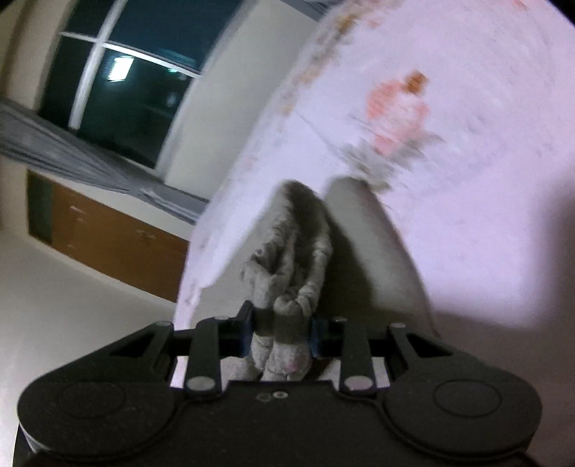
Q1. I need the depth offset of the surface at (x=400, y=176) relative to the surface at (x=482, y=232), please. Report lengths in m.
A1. approximately 0.075 m

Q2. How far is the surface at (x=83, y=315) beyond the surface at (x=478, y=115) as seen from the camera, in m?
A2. approximately 1.897 m

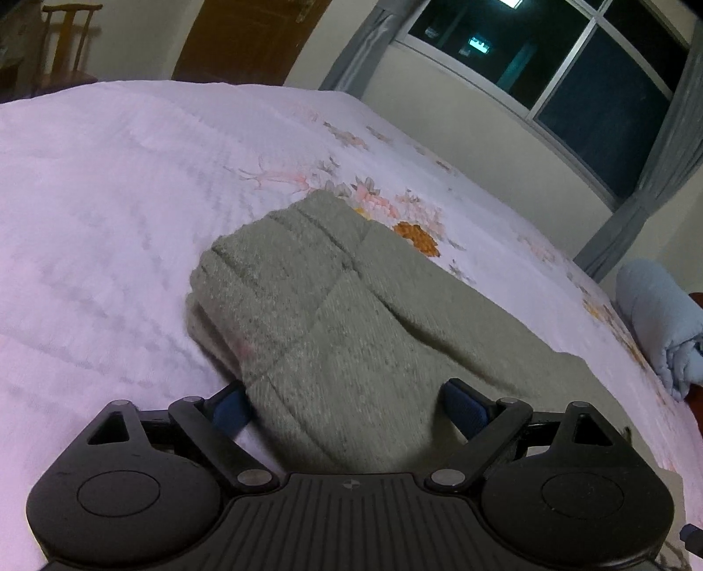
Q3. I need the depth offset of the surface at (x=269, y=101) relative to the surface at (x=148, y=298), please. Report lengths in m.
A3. approximately 0.378 m

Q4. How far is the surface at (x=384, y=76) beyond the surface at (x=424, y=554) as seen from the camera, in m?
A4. approximately 1.450 m

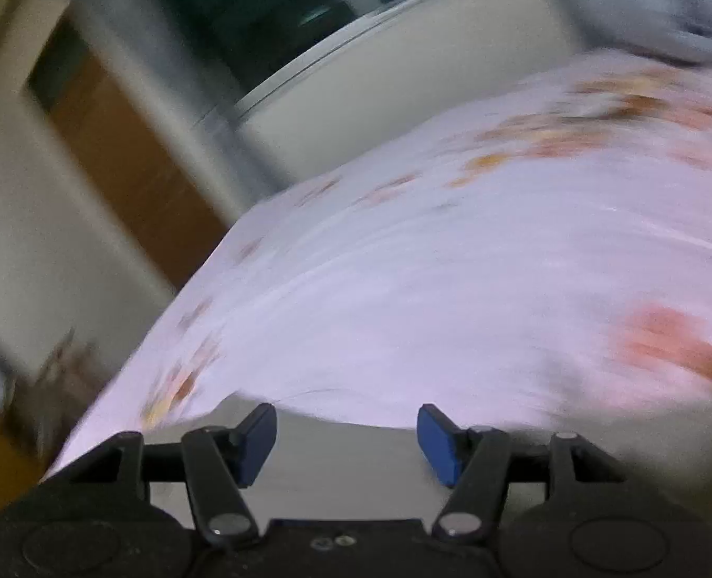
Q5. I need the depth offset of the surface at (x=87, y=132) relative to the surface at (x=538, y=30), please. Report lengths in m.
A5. approximately 0.646 m

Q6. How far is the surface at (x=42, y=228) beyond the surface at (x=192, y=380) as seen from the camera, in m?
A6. approximately 1.356 m

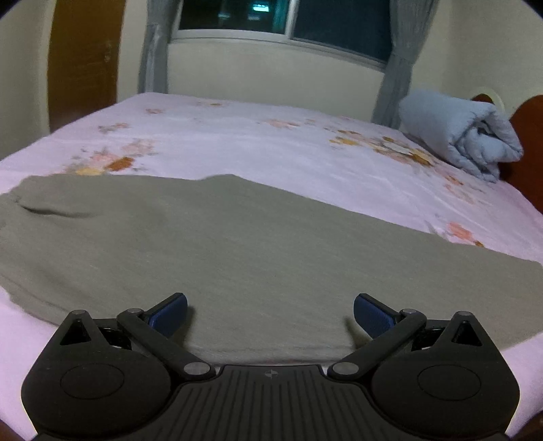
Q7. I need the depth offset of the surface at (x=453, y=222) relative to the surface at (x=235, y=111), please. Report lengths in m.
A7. approximately -0.479 m

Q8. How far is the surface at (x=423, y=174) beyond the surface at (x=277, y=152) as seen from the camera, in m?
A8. approximately 0.080 m

